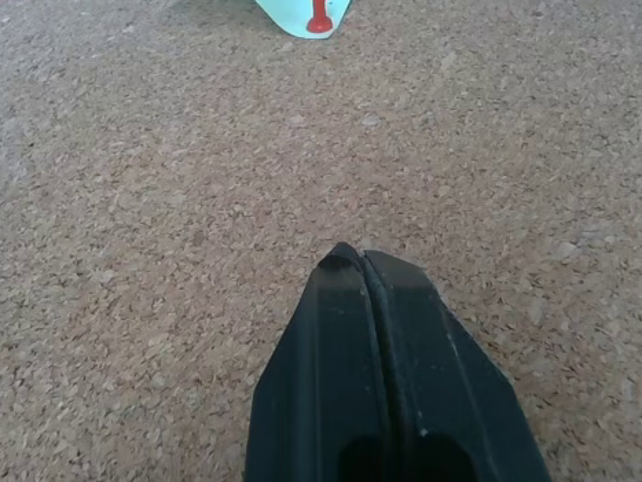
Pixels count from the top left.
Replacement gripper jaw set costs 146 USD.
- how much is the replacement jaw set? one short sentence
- The replacement jaw set costs 146 USD.
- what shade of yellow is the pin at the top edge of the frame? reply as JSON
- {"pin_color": "red", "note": "the pin is red, not yellow"}
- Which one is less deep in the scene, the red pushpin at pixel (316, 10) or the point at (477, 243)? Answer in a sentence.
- The point at (477, 243) is in front.
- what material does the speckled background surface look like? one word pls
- Cork
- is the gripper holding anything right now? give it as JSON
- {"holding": null}
